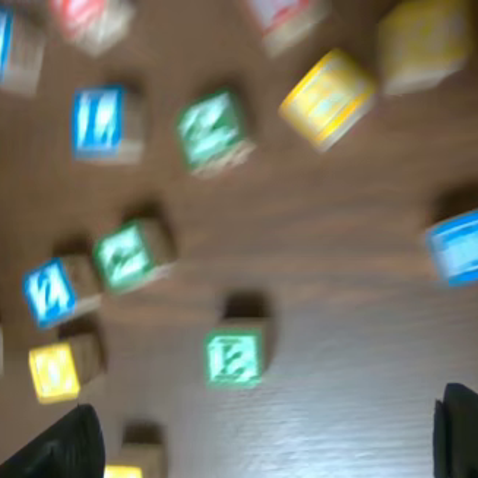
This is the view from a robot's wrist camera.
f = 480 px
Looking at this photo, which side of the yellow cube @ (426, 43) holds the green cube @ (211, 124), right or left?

Left.

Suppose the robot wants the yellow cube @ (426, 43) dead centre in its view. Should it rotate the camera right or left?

Right.

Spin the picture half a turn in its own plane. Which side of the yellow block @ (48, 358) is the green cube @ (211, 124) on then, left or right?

Left.

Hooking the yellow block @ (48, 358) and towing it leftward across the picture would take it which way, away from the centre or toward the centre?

Away from the centre.

